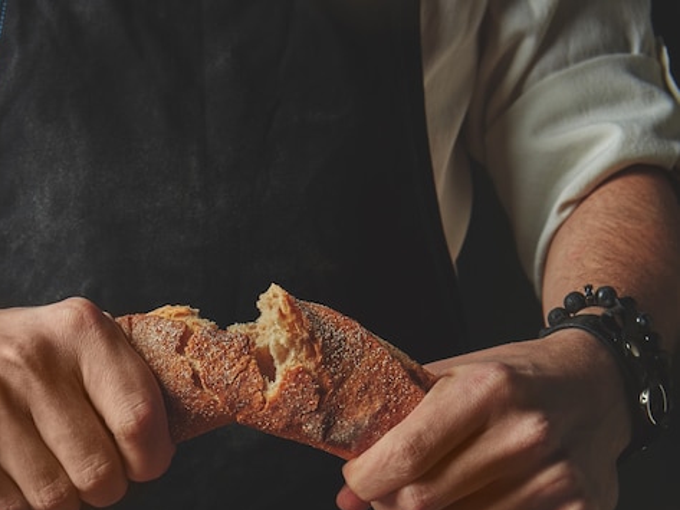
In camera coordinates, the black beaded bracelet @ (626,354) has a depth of 68.8 centimeters.
